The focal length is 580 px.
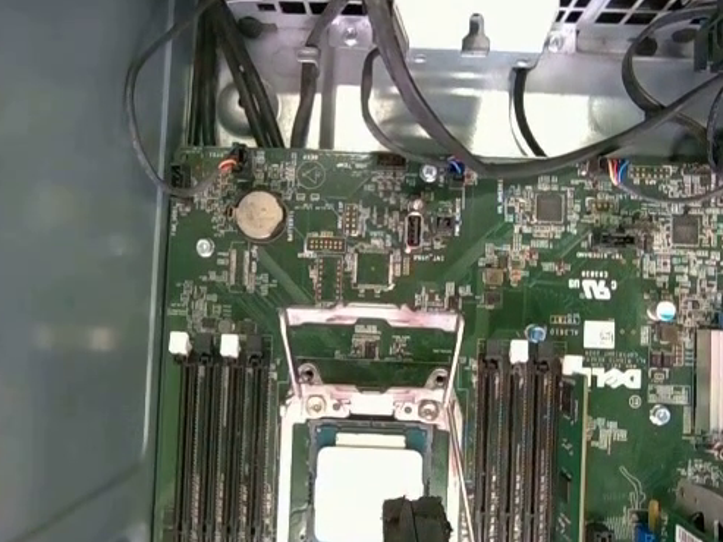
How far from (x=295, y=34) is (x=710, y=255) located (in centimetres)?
20.9

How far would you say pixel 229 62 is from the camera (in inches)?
10.34

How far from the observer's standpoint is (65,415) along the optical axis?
0.181 metres

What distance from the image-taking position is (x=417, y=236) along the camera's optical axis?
0.770ft

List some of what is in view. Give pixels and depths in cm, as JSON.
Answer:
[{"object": "cpu", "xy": [368, 487], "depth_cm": 23.3}]

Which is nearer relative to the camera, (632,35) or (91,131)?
(91,131)

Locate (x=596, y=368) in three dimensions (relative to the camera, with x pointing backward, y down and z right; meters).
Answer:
(-0.241, 0.041, 0.098)

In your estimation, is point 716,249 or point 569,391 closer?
point 569,391

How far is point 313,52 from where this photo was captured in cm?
26.5

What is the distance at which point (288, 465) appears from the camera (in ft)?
0.791

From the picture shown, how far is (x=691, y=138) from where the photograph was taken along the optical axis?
0.257 m

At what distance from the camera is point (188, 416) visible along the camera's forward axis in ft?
0.793

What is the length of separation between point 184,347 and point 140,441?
1.70 inches

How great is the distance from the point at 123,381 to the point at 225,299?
0.052 meters

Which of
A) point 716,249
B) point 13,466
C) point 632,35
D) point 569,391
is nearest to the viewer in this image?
point 13,466

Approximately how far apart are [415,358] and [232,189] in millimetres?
106

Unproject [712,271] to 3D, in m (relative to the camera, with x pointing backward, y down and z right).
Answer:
(-0.241, 0.000, 0.148)

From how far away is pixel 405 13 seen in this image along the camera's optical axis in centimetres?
17.1
